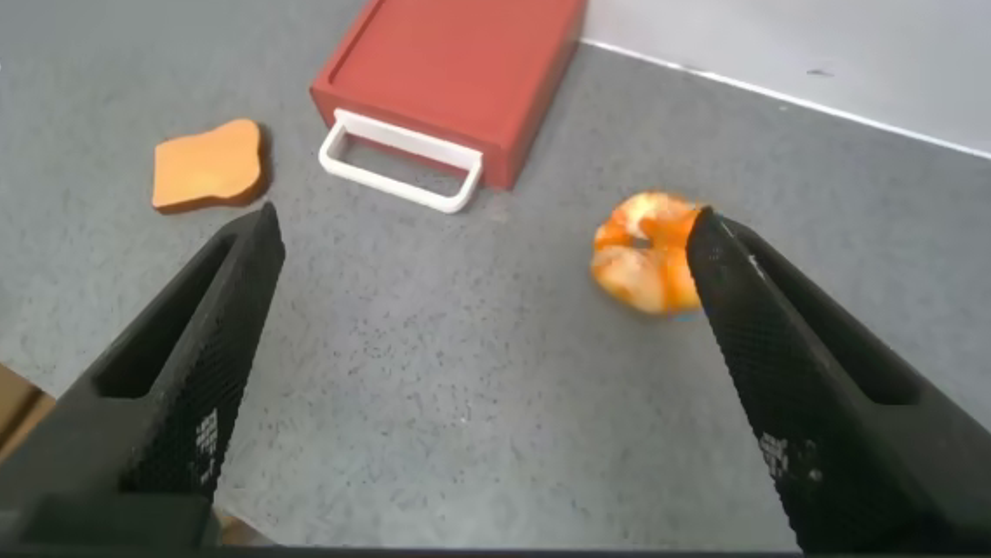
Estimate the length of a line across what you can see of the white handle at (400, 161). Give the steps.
Physical span ~ 5.9 cm
Endpoints: (390, 192), (410, 131)
Span in pixels = sqrt((410 - 390)**2 + (192 - 131)**2) = 64 px
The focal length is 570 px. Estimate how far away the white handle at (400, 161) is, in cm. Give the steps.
Depth = focal length * physical span / span in pixels = 570 * 5.9 / 64 = 52.5 cm
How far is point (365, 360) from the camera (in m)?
0.484
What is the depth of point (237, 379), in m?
0.100
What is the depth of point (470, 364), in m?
0.473
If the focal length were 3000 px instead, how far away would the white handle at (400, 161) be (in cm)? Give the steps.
Depth = focal length * physical span / span in pixels = 3000 * 5.9 / 64 = 276.6 cm
